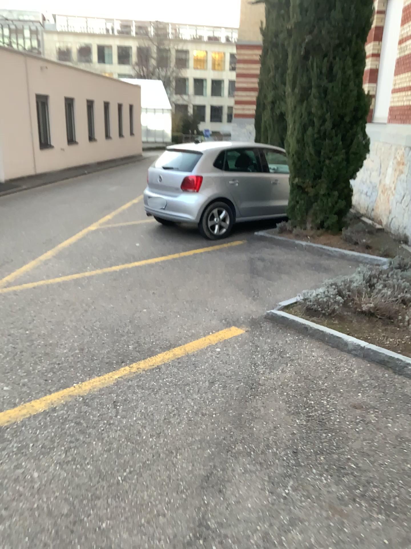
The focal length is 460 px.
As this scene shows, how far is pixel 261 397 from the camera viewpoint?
2826 millimetres

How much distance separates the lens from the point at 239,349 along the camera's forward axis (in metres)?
3.43

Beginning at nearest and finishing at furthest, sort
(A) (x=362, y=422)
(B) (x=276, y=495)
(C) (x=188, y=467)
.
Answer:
(B) (x=276, y=495) < (C) (x=188, y=467) < (A) (x=362, y=422)

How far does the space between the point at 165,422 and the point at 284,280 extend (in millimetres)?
2643

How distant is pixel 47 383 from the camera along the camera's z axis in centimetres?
293

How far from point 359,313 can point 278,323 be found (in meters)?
0.70

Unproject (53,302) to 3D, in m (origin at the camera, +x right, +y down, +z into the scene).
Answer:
(-1.41, 0.32, 4.27)

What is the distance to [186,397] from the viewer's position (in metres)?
2.83

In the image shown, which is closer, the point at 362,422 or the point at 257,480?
the point at 257,480

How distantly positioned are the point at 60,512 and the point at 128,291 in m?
2.75

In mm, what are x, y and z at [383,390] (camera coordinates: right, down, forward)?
(1123, 765, 2877)

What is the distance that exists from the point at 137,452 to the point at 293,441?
0.82 m

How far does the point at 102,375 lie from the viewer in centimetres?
295

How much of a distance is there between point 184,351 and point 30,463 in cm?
138

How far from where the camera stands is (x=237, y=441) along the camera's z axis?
2418 millimetres

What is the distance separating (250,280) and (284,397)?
2171 mm

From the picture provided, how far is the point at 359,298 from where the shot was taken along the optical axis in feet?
13.1

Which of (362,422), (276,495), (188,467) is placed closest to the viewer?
(276,495)

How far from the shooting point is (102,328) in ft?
12.3

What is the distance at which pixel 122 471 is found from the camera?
86.3 inches

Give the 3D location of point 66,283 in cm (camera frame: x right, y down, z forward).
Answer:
(-144, 15, 477)

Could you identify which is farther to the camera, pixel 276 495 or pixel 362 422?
pixel 362 422
